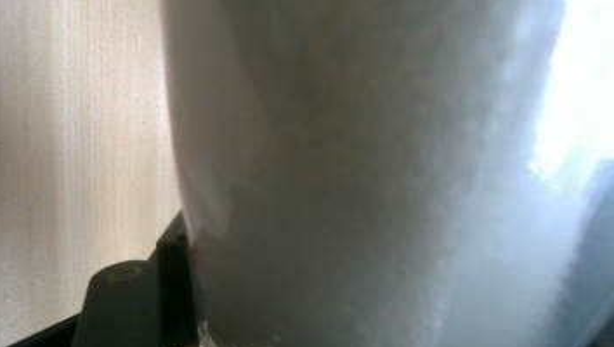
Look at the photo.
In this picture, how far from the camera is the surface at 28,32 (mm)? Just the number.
133
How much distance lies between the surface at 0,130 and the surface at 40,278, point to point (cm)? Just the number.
5.9
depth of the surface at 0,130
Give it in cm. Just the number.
12.7
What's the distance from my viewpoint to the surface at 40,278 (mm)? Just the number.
145
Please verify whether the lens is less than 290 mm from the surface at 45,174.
yep
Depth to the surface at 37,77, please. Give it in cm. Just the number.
13.7
